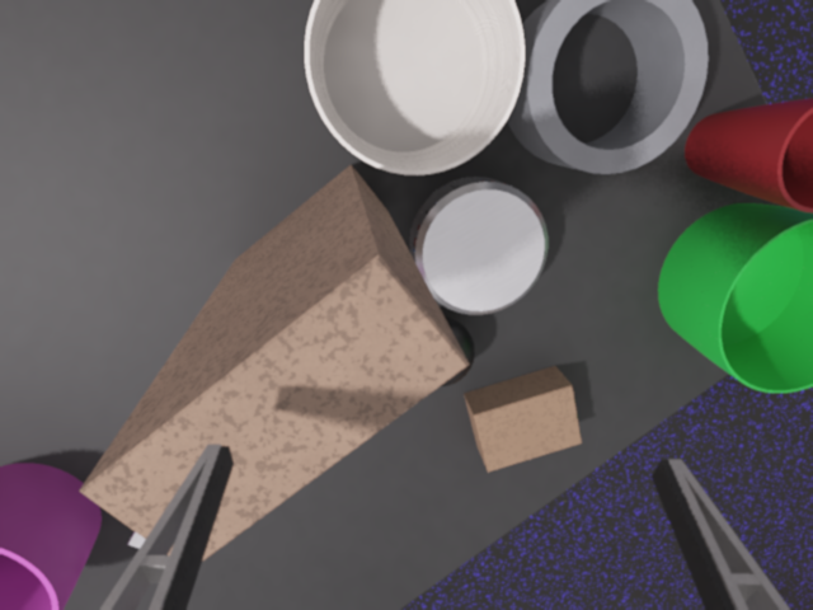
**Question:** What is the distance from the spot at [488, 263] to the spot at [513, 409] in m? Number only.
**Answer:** 0.11

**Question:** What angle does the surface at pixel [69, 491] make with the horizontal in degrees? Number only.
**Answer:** 85

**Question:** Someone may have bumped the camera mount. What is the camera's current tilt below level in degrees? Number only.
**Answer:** 68

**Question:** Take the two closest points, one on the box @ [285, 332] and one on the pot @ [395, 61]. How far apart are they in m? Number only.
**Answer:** 0.01

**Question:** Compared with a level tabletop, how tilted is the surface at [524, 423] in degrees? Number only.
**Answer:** 0

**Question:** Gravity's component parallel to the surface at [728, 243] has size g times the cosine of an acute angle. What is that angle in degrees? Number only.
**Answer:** 3

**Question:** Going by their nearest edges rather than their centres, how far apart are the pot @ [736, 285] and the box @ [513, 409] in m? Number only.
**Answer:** 0.09

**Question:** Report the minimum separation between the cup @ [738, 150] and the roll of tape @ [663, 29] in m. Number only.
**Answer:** 0.03

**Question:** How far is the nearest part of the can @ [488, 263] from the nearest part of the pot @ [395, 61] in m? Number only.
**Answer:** 0.02

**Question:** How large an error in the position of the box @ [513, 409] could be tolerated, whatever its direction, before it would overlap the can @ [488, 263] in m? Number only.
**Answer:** 0.07

